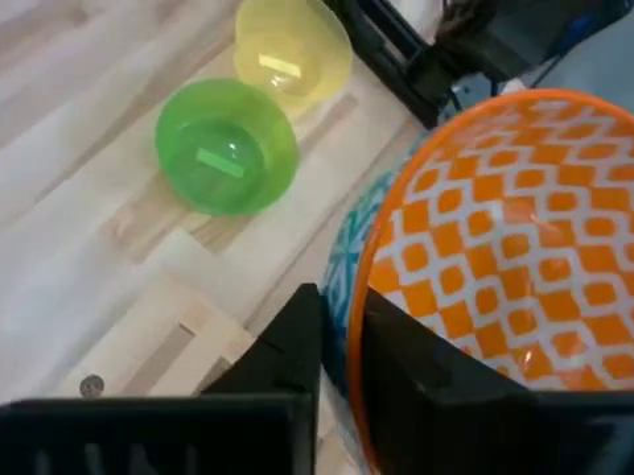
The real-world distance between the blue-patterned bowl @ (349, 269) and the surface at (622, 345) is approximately 10.3 cm.
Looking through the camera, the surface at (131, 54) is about 38.0 cm away.
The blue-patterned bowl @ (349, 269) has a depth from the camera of 9.1 cm.
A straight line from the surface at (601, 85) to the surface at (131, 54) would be 259.8 cm long.
